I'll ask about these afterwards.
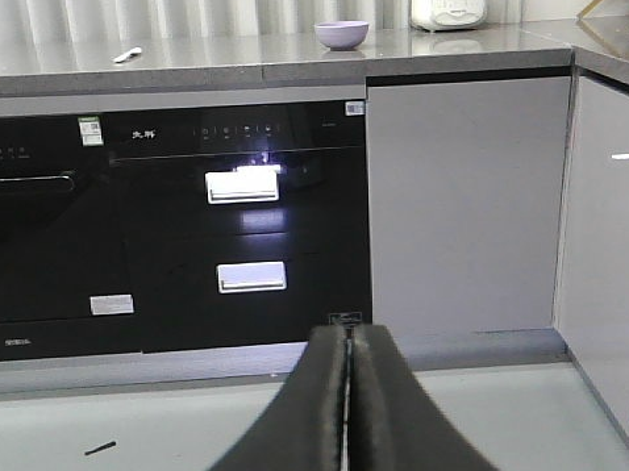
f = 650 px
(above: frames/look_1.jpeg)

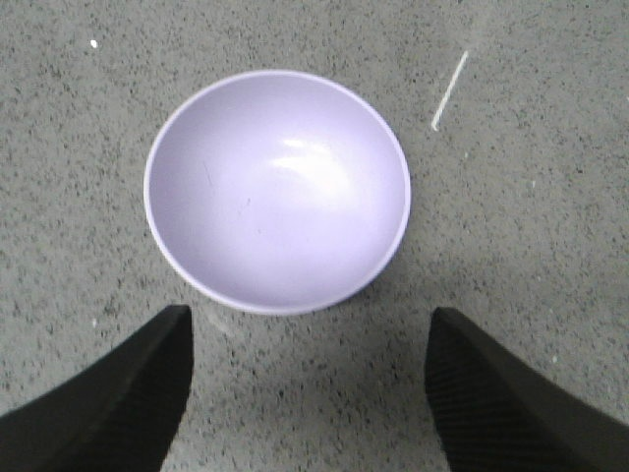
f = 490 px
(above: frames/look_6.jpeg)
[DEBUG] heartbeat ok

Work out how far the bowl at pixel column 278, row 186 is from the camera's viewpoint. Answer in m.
0.29 metres.
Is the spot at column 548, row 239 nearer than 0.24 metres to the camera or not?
No.
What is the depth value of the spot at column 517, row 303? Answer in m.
It's 0.29 metres away.
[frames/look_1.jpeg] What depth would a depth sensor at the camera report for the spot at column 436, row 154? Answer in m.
1.47 metres.
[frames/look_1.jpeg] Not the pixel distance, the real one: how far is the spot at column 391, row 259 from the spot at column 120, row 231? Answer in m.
About 0.64 metres, straight-line.
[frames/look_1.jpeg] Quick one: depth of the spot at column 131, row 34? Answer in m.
I'd say 2.01 metres.
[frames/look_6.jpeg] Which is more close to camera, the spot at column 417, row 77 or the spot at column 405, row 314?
The spot at column 405, row 314 is closer to the camera.
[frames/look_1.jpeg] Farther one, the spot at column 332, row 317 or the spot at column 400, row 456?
The spot at column 332, row 317 is farther.
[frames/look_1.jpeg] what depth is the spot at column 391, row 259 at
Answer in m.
I'd estimate 1.59 metres.
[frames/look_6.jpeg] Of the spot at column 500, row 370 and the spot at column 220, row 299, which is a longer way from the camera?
The spot at column 220, row 299 lies farther out.
